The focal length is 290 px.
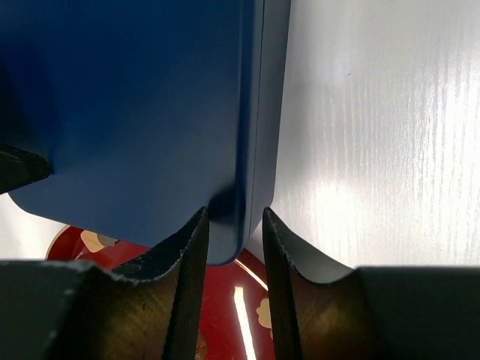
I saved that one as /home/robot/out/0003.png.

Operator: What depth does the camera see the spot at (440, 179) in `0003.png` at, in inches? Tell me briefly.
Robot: 6.5in from the camera.
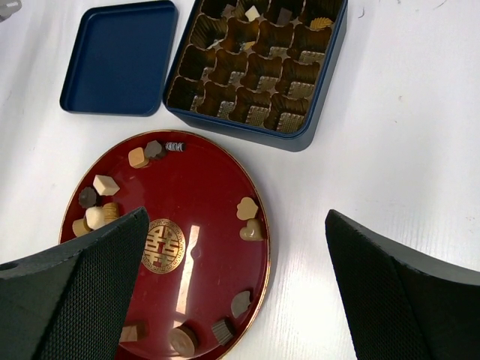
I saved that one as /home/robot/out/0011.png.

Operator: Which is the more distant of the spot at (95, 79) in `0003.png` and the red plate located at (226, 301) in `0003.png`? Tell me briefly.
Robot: the red plate located at (226, 301) in `0003.png`
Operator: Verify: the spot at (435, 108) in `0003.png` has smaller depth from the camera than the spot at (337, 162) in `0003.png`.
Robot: yep
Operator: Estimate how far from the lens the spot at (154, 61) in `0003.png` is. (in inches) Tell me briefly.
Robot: 5.1in, roughly.
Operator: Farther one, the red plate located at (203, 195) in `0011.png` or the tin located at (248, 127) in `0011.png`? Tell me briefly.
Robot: I'd go with the red plate.
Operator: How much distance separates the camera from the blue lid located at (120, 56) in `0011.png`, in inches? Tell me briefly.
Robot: Roughly 18.4in from the viewpoint.
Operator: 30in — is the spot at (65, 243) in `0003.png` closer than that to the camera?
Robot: yep
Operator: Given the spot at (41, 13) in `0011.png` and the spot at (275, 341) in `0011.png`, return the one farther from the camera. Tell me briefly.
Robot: The spot at (41, 13) in `0011.png` is the more distant one.
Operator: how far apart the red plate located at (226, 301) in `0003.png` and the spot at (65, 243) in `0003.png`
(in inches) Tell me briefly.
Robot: Estimated: 6.7in.
